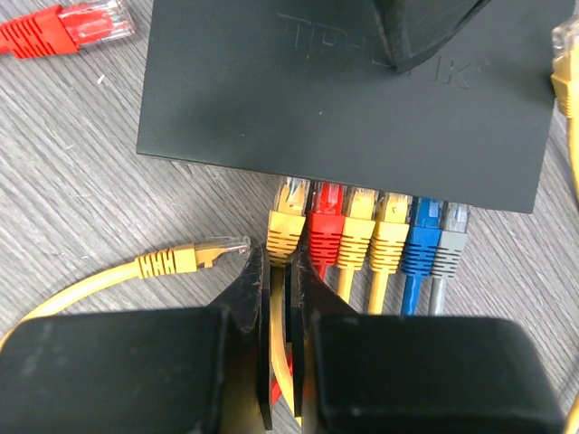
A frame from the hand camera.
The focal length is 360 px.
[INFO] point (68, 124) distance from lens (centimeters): 13.4
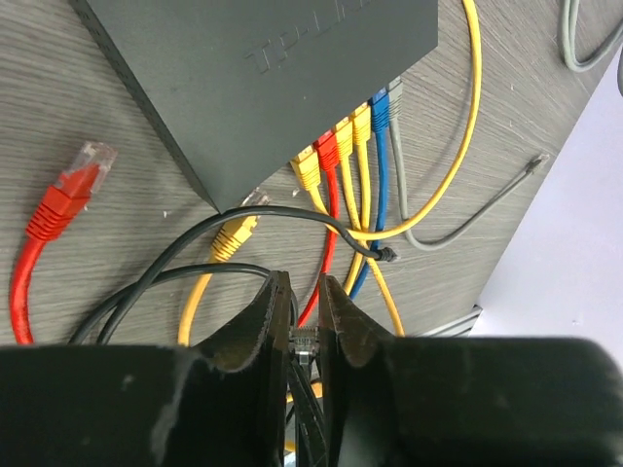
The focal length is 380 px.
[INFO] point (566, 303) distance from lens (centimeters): 60.4
